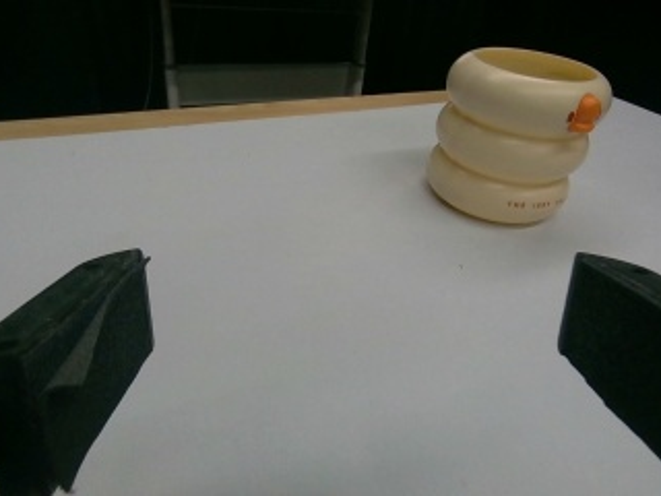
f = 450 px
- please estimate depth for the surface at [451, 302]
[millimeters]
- about 252 mm
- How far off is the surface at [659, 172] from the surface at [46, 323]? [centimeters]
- about 51.4 cm
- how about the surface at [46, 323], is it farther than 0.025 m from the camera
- yes
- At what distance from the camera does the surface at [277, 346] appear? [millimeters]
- about 214 mm
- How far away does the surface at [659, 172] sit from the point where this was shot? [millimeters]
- about 430 mm
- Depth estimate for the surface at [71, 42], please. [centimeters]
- about 133.7 cm
